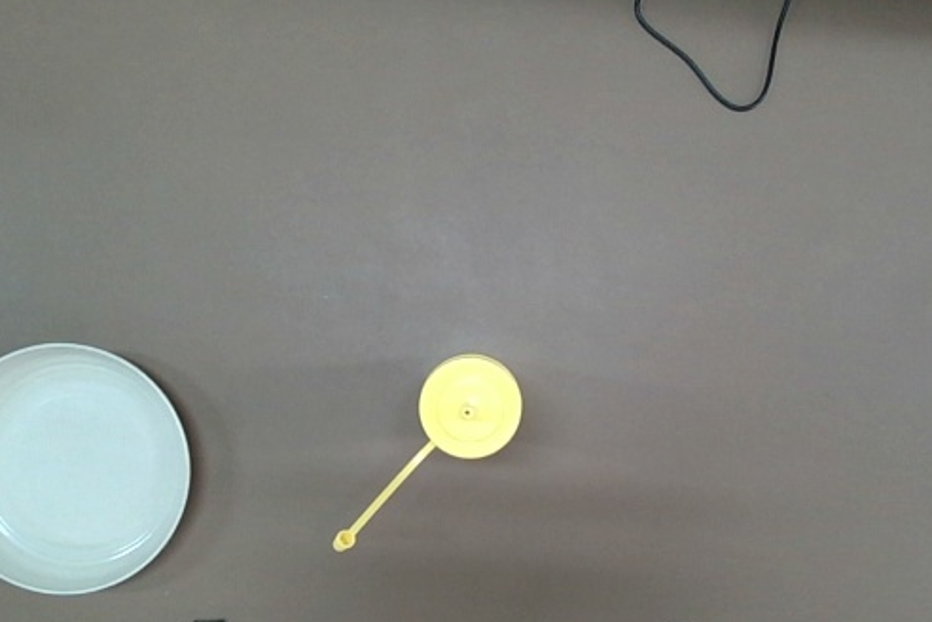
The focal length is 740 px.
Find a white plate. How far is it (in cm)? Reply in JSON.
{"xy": [63, 459], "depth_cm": 58.8}
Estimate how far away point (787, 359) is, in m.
0.610
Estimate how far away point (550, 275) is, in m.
0.602
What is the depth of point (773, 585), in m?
0.614
